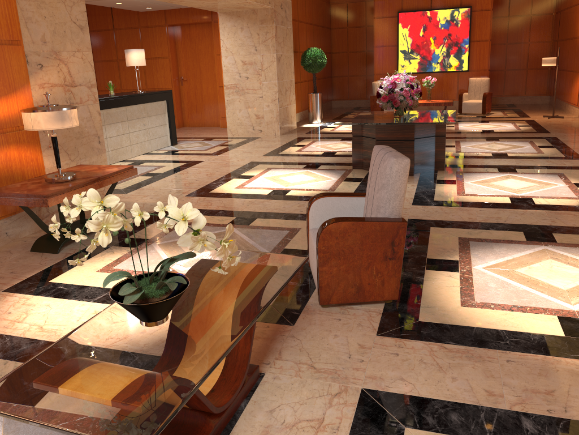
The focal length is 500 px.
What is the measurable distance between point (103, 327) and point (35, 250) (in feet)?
9.34

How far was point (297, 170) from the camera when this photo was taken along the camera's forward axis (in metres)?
7.59

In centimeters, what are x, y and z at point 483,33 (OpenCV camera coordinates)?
(537, -453, 1384)

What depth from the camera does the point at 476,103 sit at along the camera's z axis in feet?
44.0

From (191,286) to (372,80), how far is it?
15.7 m

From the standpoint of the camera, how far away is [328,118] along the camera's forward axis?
1440 cm

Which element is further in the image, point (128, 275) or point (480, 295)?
point (480, 295)

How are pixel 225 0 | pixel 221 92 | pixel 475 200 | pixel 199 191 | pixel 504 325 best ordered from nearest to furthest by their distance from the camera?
pixel 504 325 → pixel 475 200 → pixel 199 191 → pixel 225 0 → pixel 221 92

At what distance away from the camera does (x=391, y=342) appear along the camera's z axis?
9.31 ft

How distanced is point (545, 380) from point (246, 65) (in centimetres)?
982

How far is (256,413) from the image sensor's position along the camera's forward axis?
2.32 m

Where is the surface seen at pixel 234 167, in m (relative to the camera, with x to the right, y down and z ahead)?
(-0.88, -0.47, 7.98)

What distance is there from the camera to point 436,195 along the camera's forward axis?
5.85 metres

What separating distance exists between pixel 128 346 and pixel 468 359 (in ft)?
5.70

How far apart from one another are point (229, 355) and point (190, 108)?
1198 cm

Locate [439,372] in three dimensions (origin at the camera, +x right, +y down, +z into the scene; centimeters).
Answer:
(76, 89, 255)

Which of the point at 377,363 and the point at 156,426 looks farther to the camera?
the point at 377,363

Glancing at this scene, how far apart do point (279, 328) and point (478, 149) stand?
6.61 metres

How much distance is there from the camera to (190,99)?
13.7 meters

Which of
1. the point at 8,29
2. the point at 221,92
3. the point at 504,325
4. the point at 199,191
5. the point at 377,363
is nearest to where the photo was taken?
the point at 377,363

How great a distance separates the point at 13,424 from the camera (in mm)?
2315

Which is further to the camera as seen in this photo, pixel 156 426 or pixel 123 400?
pixel 123 400

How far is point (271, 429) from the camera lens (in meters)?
2.21
